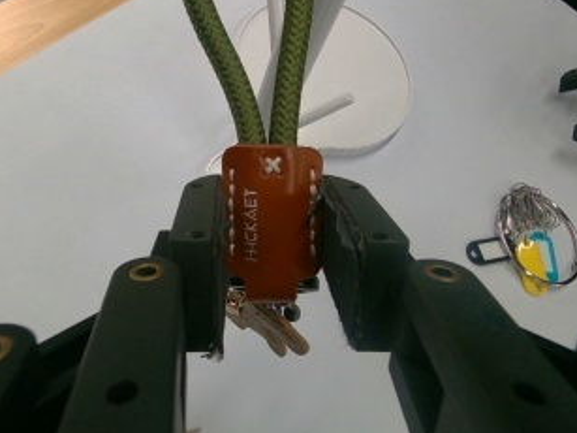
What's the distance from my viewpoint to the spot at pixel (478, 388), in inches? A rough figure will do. Depth: 2in.
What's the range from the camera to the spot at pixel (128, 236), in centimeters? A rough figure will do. 29cm from the camera.
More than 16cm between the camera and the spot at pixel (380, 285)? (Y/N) N
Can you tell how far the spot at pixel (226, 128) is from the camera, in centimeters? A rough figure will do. It's roughly 34cm from the lens.
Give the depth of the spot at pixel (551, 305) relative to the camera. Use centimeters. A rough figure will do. About 37cm from the camera.
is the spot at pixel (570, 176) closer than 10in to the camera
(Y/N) N
